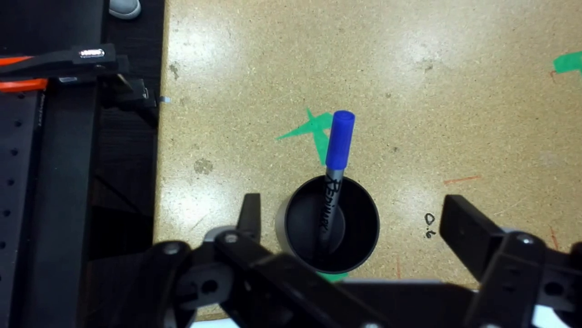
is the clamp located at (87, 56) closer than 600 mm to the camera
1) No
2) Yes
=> 2) Yes
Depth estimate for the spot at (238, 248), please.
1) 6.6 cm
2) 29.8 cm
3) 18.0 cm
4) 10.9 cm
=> 4) 10.9 cm
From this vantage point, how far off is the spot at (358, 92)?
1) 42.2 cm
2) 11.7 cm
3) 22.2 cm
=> 1) 42.2 cm
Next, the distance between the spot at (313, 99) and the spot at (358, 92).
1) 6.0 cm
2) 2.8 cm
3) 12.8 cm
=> 1) 6.0 cm
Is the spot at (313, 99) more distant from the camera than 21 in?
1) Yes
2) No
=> 2) No
